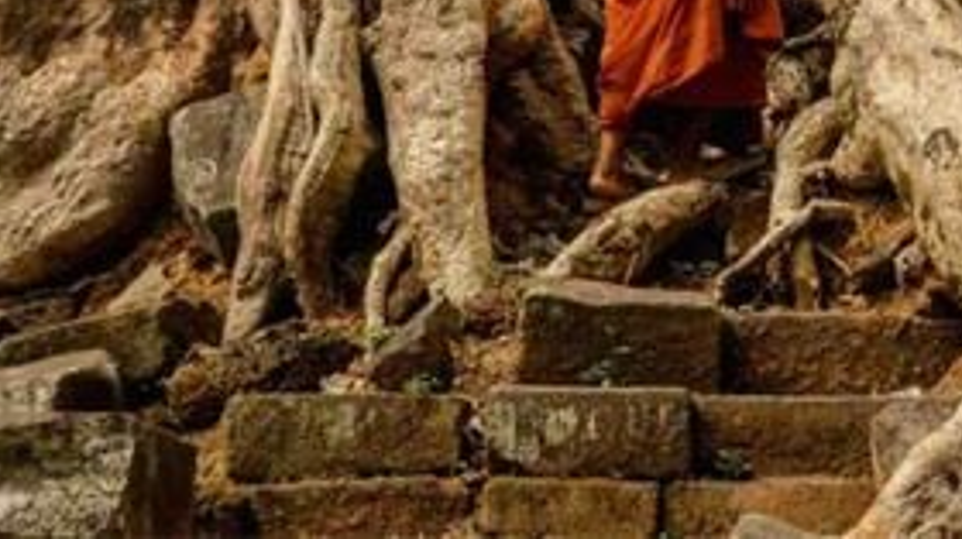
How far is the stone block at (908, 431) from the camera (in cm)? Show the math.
Opposite edges: (955, 400), (875, 482)
Real size ≈ 22.5 cm
Apparent size = √((955 − 875)² + (482 − 400)²) = 115 px
Focal length ≈ 3510 px
Depth = focal length × real size ÷ apparent size = 3510 × 22.5 ÷ 115 = 686.7 cm
